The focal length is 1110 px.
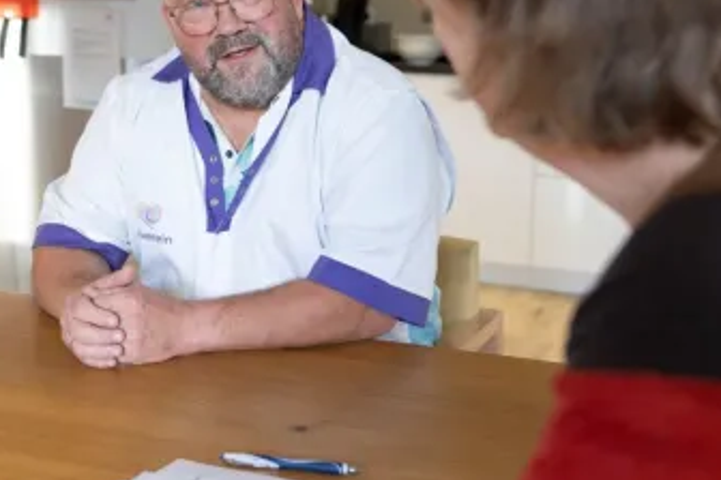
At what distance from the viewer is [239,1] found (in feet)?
5.20

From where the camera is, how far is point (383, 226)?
146cm

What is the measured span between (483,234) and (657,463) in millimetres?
3575

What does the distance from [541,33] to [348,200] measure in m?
0.98

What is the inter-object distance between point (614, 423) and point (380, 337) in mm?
1008

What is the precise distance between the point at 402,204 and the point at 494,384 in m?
0.40

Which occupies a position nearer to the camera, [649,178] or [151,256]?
[649,178]

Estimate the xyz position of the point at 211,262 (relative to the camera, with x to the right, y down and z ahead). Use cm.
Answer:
(-21, 3, 157)

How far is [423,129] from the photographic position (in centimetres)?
154

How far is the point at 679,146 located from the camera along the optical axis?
0.54 metres

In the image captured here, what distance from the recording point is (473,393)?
112 centimetres

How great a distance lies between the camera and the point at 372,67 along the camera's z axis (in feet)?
5.23

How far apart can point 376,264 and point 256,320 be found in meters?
0.21

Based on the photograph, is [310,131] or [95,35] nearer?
[310,131]

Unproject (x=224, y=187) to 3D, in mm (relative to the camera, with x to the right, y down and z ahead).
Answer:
(-191, -74, 1572)

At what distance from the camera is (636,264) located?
0.47 metres

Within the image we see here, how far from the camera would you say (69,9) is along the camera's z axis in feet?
10.2

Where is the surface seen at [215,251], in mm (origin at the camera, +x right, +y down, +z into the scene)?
(-202, 17, 1567)

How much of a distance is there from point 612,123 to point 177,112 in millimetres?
1168

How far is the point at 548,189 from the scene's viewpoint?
3871mm

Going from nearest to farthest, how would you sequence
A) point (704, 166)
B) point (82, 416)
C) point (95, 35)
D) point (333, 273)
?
point (704, 166), point (82, 416), point (333, 273), point (95, 35)

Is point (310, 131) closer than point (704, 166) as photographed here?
No

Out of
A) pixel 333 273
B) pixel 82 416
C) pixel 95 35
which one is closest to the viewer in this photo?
pixel 82 416
